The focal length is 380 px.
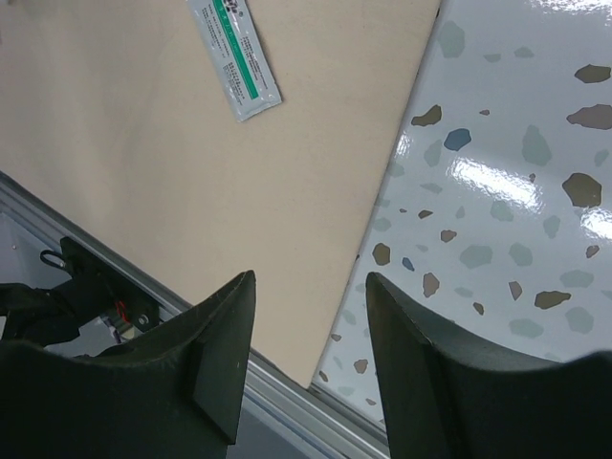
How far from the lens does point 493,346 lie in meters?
0.078

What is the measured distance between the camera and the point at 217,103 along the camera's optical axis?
0.300 metres

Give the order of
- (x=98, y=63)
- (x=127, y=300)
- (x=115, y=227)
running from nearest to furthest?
(x=98, y=63), (x=115, y=227), (x=127, y=300)

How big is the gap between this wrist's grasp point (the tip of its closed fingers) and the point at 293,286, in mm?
192

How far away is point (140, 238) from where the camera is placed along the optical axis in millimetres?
439

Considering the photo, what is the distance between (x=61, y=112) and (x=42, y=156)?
0.100m

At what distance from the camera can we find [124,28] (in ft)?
1.047

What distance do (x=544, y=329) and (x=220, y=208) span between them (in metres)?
0.272

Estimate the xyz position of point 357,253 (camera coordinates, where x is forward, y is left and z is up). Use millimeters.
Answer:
(289, -33, -14)

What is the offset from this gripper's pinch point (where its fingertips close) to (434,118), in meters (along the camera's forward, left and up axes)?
(0.073, -0.073, 0.088)

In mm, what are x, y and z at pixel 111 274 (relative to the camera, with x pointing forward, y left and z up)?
(507, 274, -54)

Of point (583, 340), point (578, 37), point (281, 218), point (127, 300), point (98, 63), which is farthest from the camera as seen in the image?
point (127, 300)

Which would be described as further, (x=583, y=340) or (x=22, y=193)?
(x=22, y=193)

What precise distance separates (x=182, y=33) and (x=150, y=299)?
327mm

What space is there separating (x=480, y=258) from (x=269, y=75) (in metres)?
0.189

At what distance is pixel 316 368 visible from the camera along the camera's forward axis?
36.7 centimetres

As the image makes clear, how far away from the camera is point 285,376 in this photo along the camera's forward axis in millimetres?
407

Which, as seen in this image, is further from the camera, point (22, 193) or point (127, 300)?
point (22, 193)

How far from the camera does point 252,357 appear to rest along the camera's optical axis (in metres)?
0.423

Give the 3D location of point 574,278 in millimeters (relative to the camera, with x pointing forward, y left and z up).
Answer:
(218, -153, -25)

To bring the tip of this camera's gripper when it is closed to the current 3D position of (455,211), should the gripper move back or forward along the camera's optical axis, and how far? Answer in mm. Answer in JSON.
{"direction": "forward", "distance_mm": 90}

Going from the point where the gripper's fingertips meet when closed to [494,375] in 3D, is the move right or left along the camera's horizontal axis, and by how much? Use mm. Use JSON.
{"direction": "right", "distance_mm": 23}

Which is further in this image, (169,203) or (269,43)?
(169,203)

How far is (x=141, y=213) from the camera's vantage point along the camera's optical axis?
419 millimetres

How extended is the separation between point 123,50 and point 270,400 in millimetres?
391

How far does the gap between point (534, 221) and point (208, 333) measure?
203 millimetres

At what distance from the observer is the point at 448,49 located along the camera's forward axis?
204mm
